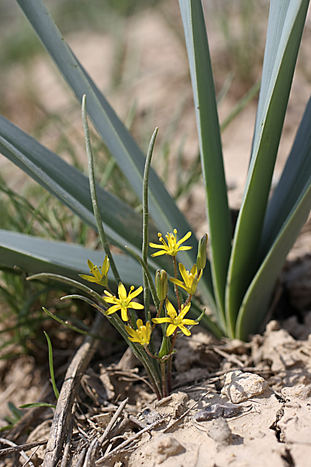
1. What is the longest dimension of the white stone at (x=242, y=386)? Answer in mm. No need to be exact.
roughly 22 millimetres
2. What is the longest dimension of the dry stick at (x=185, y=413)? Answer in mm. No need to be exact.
roughly 30 millimetres
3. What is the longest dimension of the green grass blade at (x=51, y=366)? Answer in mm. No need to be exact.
roughly 36 millimetres
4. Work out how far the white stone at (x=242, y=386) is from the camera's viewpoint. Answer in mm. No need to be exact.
roughly 270 millimetres
